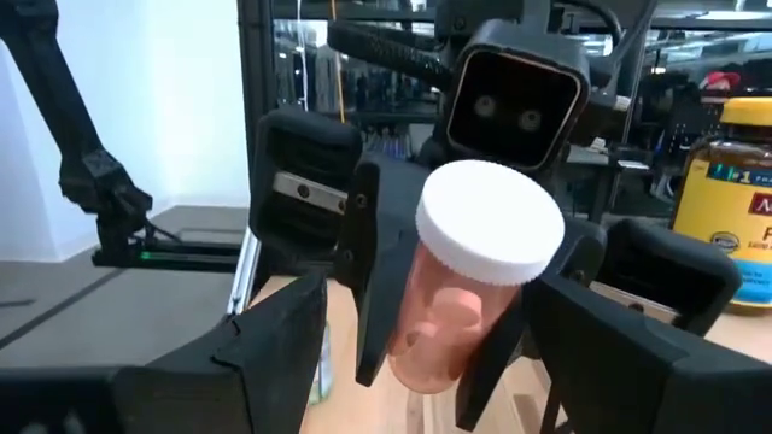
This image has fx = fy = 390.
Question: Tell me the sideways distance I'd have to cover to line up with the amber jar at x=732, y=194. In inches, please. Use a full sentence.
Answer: Seen from the wrist camera, the amber jar at x=732, y=194 is offset from the fingertips by 7.7 in right.

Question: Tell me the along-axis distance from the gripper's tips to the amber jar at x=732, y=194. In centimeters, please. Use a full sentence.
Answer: In the pointing direction, the distance still to close between the jaws and the amber jar at x=732, y=194 is 13.1 cm.

